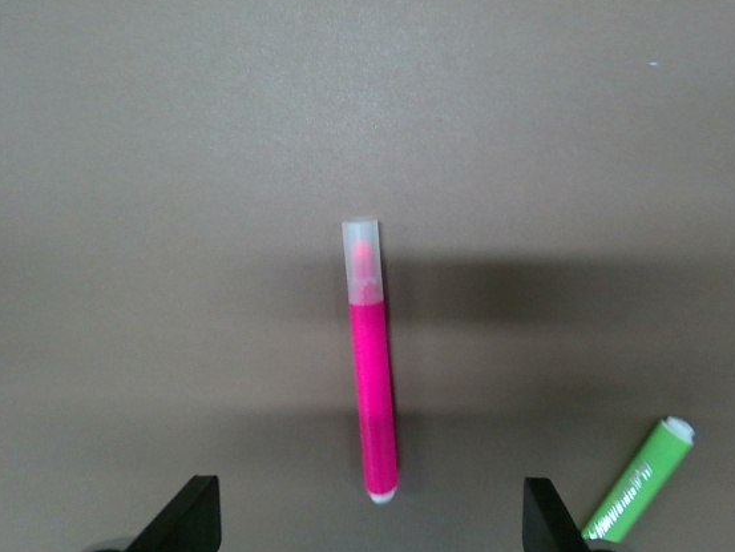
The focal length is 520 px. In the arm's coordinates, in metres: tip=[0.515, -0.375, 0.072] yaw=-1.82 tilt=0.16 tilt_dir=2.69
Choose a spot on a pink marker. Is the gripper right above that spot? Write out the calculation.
Pink marker: pixel (375, 377)
Going straight down, the gripper lands at: (387, 394)
Error right in the picture ≈ -0.004 m
Error up in the picture ≈ 0.008 m
Picture right, in the arm's axes = (cos(yaw), sin(yaw)) = (cos(-1.82), sin(-1.82)) = (-0.247, -0.969)
Picture up, in the arm's axes = (-sin(yaw), cos(yaw)) = (0.969, -0.247)
Move = error right * picture right + error up * picture up = -0.004 * (-0.247, -0.969) + 0.008 * (0.969, -0.247) = (0.009, 0.002) m
Goal = tip + move = (0.515, -0.375) + (0.009, 0.002) = (0.524, -0.373) m
Distance to move = sqrt(0.009^2 + 0.002^2) = 0.009 m
Lined up (within 0.02 m)? 0.009 < 0.02, so yes
